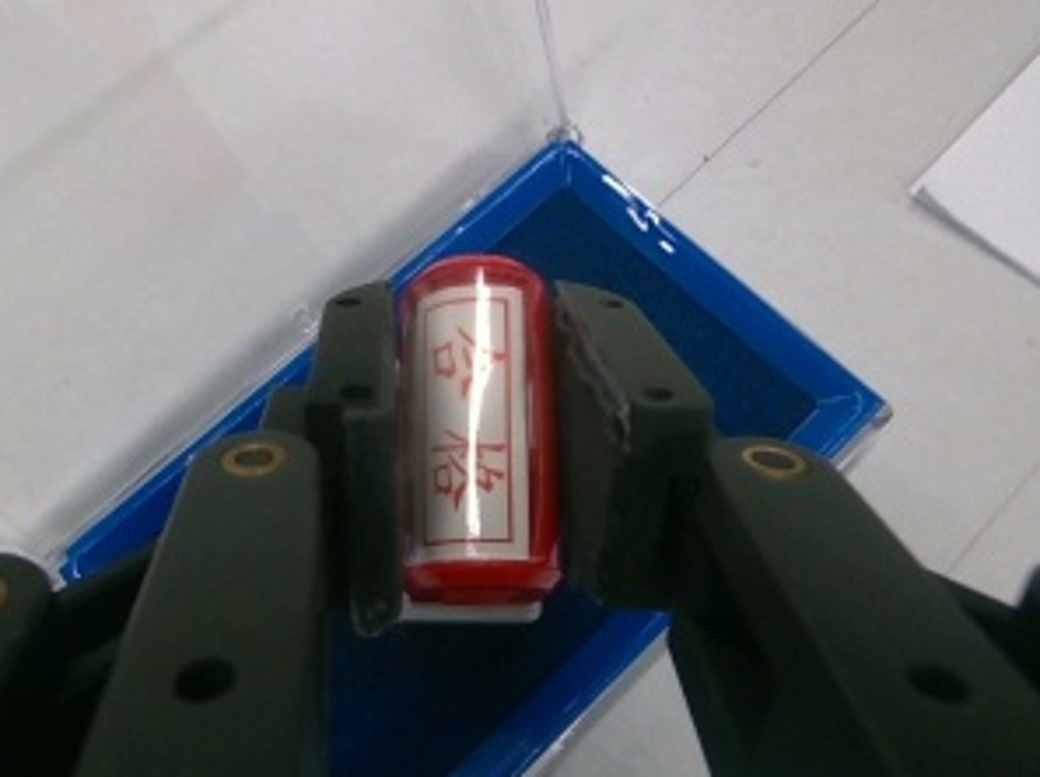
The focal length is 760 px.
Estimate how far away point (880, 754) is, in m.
0.05
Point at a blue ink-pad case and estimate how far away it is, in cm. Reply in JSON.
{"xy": [800, 376], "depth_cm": 14.1}
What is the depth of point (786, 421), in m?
0.14
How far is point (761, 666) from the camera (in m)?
0.07
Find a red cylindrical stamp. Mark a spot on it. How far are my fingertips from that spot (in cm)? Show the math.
Where the fingertips would meet: at (453, 387), depth ≈ 10.8 cm
Red cylindrical stamp: at (474, 439), depth ≈ 9.9 cm
Ahead = object depth - fingertip depth = 9.9 - 10.8 = -0.9 cm
Right of the fingertips ≈ 0.2 cm
Down from the fingertips ≈ 0.7 cm
Straight-line distance = √(ahead² + right² + down²) = √((-0.9)² + 0.2² + 0.7²) = 1.2 cm
